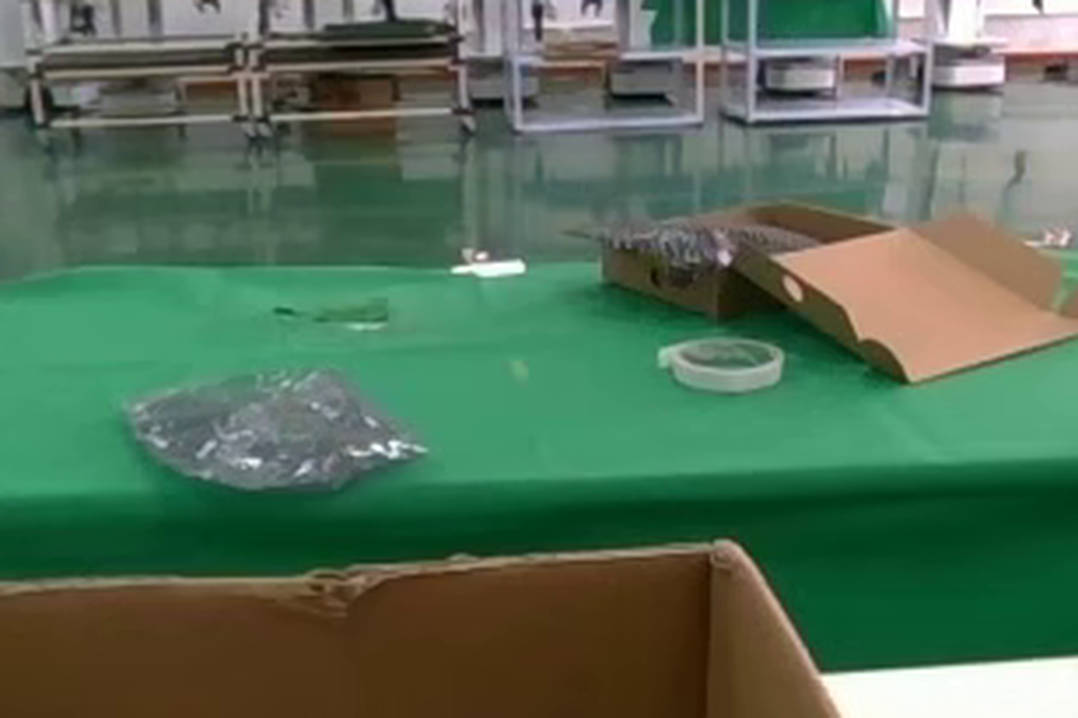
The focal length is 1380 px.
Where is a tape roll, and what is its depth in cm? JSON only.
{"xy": [719, 366], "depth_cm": 108.9}
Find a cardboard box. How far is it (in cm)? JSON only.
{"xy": [943, 295], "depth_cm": 116.9}
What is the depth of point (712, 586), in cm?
38.2
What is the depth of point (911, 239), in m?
1.256
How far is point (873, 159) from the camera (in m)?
5.647
